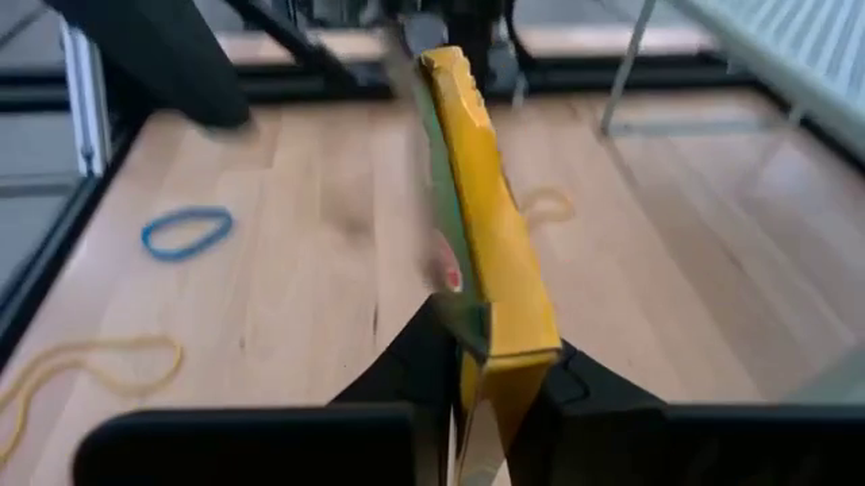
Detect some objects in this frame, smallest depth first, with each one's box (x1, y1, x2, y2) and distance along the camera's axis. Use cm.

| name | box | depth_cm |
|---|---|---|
| white wire rack | [668, 0, 865, 157] | 26.6 |
| yellow string | [0, 336, 184, 470] | 27.2 |
| blue rubber band | [141, 207, 234, 262] | 37.1 |
| yellow string | [519, 186, 574, 231] | 38.6 |

